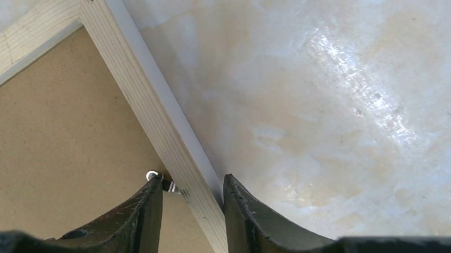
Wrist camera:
(1) Is 5.4 inches more than the distance from the fingertips to the wooden strip at [114, 33]? Yes or no?
Solution: yes
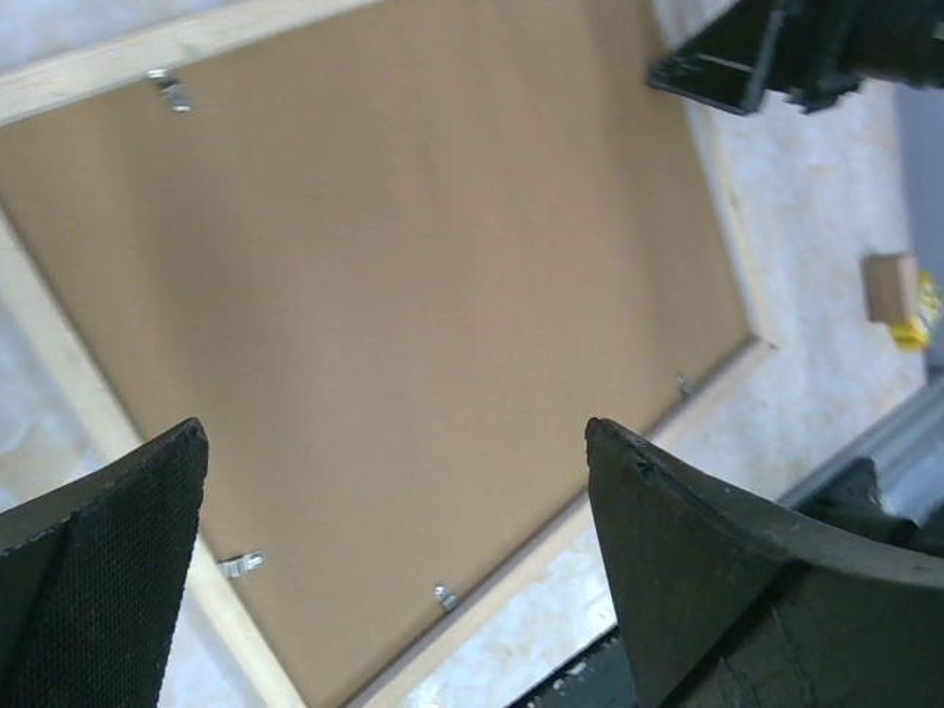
(2) Is 6 inches more than the distance from the fingertips to the small metal clip at [164, 77]? Yes or no?
Solution: no
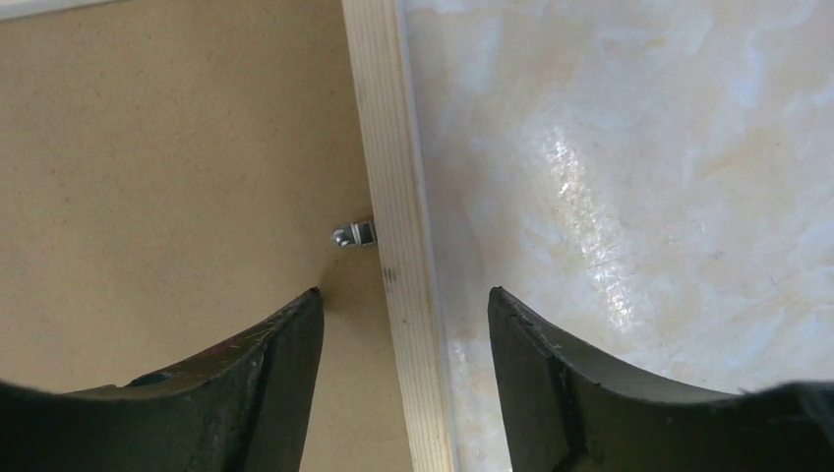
(3) Is 2 inches more than the distance from the fingertips to the small metal clip? Yes or no?
Solution: yes
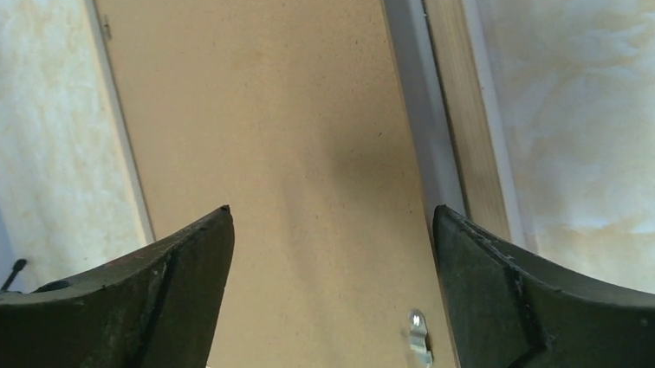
(4) Is 5.2 inches more than the distance from the fingertips to the small metal clip at [418, 326]? Yes or no?
Solution: yes
